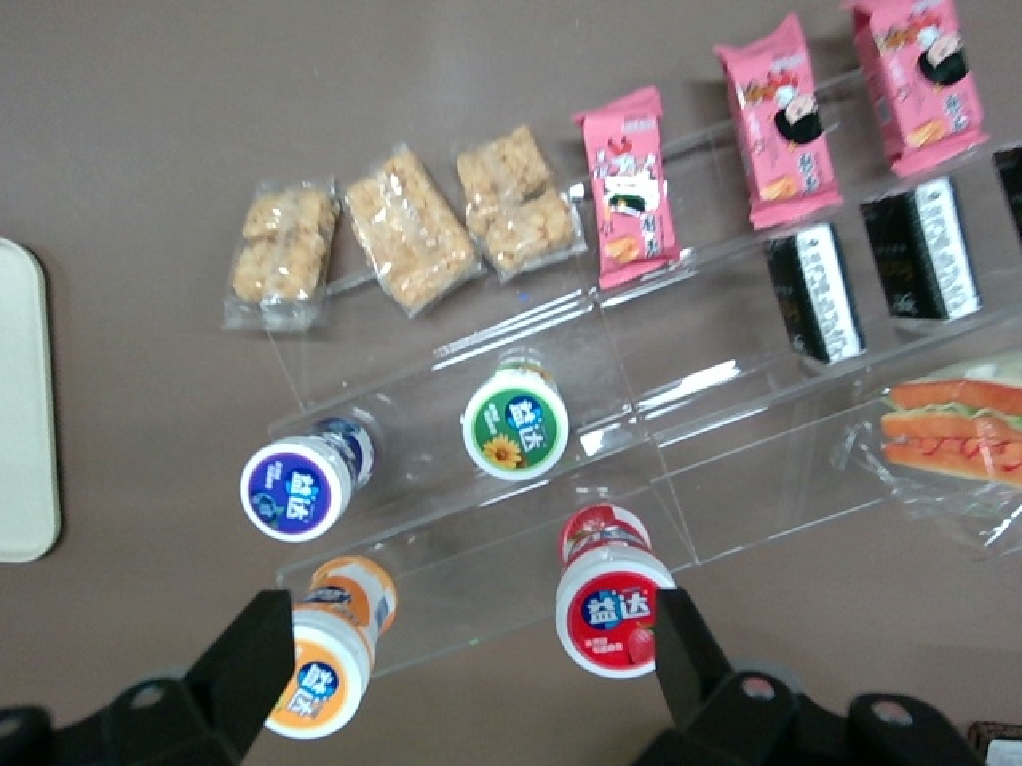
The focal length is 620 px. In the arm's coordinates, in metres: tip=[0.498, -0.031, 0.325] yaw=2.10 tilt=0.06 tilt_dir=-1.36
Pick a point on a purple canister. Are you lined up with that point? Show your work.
Purple canister: pixel (299, 482)
Where the gripper would land: (520, 451)
Offset right in the image ≈ -0.117 m
Offset up in the image ≈ -0.015 m
Image right, in the arm's axes = (cos(yaw), sin(yaw)) = (cos(2.10), sin(2.10)) = (-0.505, 0.863)
Image up, in the arm's axes = (-sin(yaw), cos(yaw)) = (-0.863, -0.505)
Move = offset right * image right + offset up * image up = -0.117 * (-0.505, 0.863) + (-0.015) * (-0.863, -0.505) = (0.072, -0.093) m
Goal = tip + move = (0.498, -0.031) + (0.072, -0.093) = (0.570, -0.124) m
Distance to move = sqrt(0.072^2 + (-0.093)^2) = 0.118 m
Lined up (within 0.02 m)? 0.118 >= 0.02, so no
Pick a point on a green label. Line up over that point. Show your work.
Green label: pixel (516, 426)
Where the gripper would land: (520, 451)
Offset right in the image ≈ -0.001 m
Offset up in the image ≈ 0.014 m
Image right, in the arm's axes = (cos(yaw), sin(yaw)) = (cos(2.10), sin(2.10)) = (-0.505, 0.863)
Image up, in the arm's axes = (-sin(yaw), cos(yaw)) = (-0.863, -0.505)
Move = offset right * image right + offset up * image up = -0.001 * (-0.505, 0.863) + 0.014 * (-0.863, -0.505) = (-0.012, -0.008) m
Goal = tip + move = (0.498, -0.031) + (-0.012, -0.008) = (0.486, -0.039) m
Distance to move = sqrt((-0.012)^2 + (-0.008)^2) = 0.014 m
Lined up before moving (within 0.02 m)? 0.014 < 0.02, so yes
